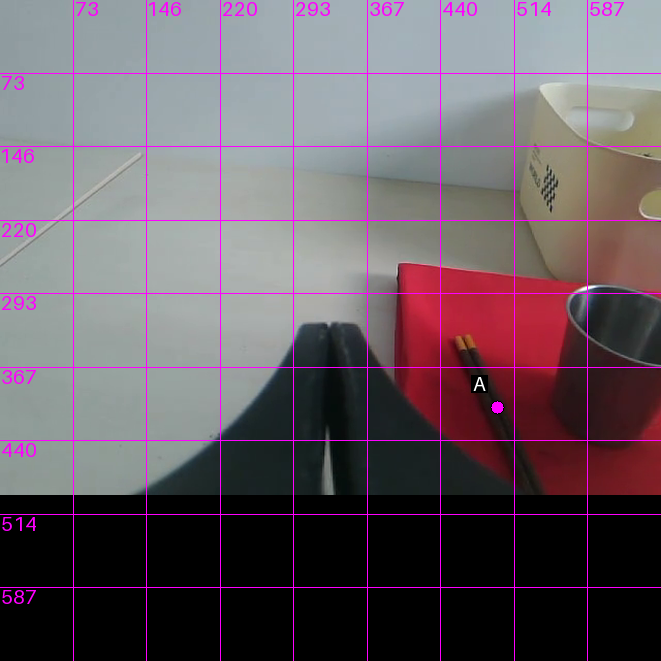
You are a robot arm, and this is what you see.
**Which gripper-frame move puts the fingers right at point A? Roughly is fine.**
0.10m right, 0.15m down and 0.16m forward, relative to the hand.

